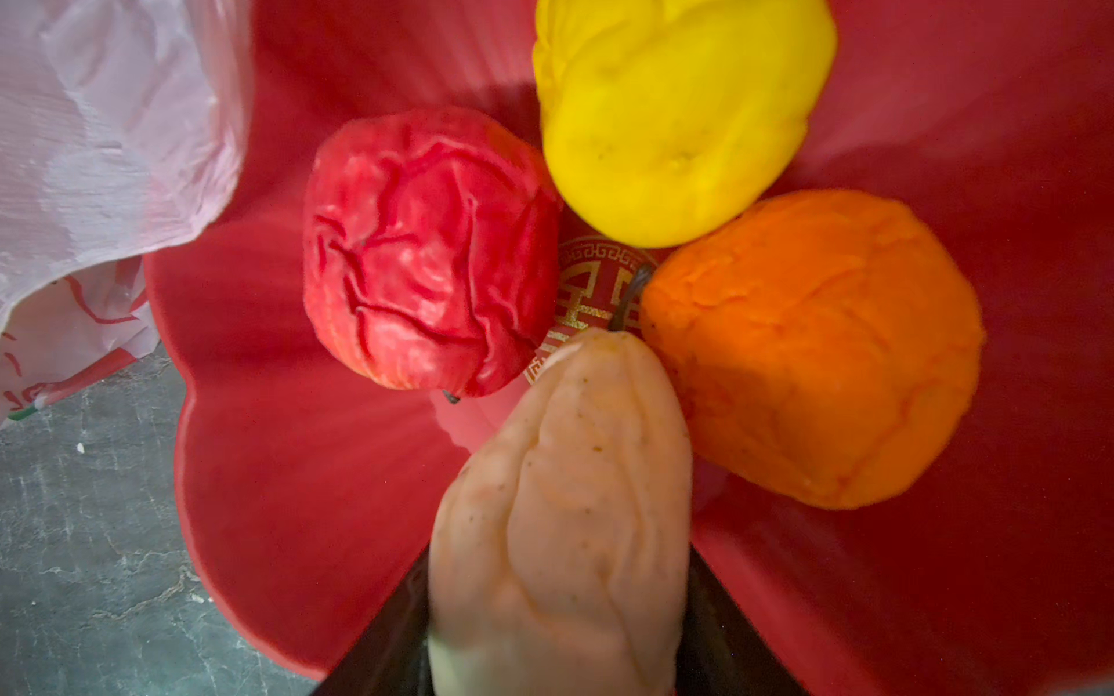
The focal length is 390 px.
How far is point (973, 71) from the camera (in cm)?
9.0
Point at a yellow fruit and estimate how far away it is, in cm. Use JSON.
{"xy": [679, 88], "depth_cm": 6.9}
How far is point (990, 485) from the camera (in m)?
0.092
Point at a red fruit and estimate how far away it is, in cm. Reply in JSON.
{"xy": [435, 204], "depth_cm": 8.1}
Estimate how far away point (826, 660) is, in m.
0.100
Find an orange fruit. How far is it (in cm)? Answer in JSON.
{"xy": [814, 332], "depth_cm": 7.3}
